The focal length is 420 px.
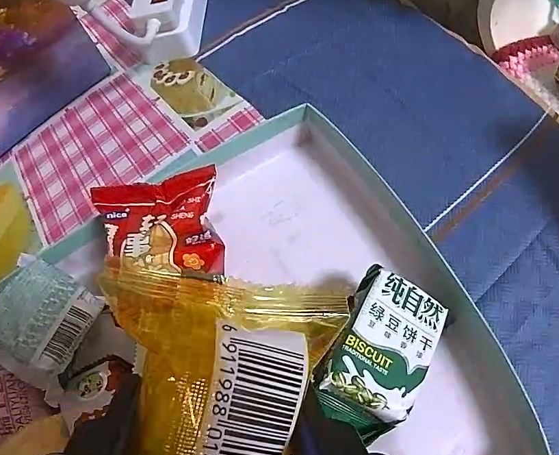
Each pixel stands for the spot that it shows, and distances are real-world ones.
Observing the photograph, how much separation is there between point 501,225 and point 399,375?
120mm

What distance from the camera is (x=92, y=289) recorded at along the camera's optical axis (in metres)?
0.23

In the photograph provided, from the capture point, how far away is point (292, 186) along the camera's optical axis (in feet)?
0.82

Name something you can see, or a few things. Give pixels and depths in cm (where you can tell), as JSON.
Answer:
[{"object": "green biscuit packet", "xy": [388, 345], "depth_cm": 16.4}, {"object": "tray", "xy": [373, 175], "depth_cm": 21.4}, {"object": "clear yellow packet", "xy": [204, 408]}]

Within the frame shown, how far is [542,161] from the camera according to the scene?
0.24 m

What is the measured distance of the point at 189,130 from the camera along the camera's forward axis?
11.11 inches

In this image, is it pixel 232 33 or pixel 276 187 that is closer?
pixel 276 187

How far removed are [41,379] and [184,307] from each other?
12.1cm

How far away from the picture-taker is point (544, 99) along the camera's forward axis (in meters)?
0.27

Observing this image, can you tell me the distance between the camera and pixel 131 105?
30.7 cm

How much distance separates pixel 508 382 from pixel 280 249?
137 mm

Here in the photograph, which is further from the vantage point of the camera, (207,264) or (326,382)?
(207,264)

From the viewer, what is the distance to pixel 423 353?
0.17 metres

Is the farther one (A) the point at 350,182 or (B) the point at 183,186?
(A) the point at 350,182

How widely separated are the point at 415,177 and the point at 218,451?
0.20 meters

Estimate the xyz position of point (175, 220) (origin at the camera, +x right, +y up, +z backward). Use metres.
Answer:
(-0.048, 0.004, -0.192)

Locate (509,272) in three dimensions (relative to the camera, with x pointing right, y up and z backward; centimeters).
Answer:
(13.0, -2.1, -20.9)

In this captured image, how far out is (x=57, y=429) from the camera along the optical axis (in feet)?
0.55
